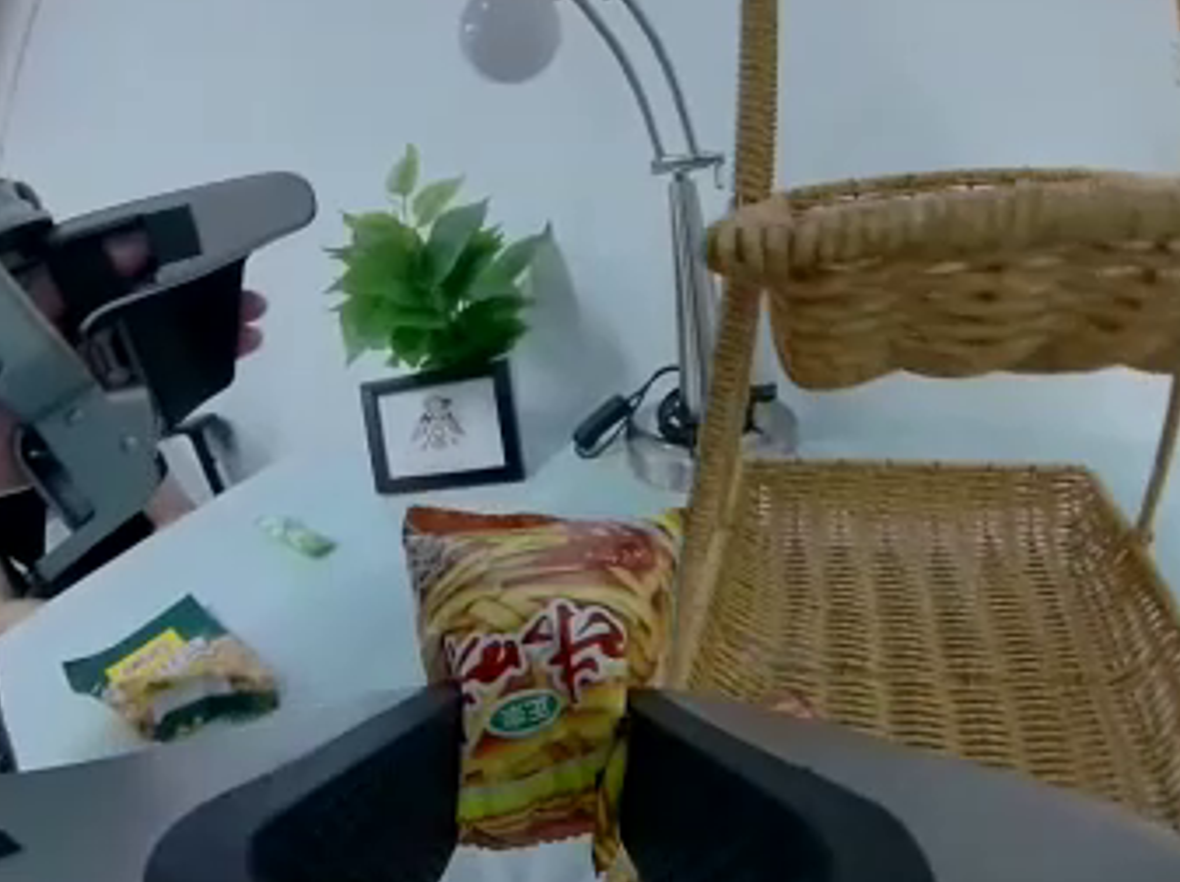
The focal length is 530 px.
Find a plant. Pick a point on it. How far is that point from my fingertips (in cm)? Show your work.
Where the fingertips would meet: at (512, 677), depth ≈ 10.7 cm
Plant: at (435, 285), depth ≈ 41.3 cm
Ahead = object depth - fingertip depth = 41.3 - 10.7 = 30.6 cm
Right of the fingertips ≈ -8.1 cm
Down from the fingertips ≈ -16.9 cm
Straight-line distance = √(ahead² + right² + down²) = √(30.6² + (-8.1)² + (-16.9)²) = 35.9 cm
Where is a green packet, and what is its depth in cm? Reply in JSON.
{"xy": [176, 677], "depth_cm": 26.0}
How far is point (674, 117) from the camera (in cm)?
42.1
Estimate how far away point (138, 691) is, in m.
0.243
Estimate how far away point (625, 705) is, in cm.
9.4
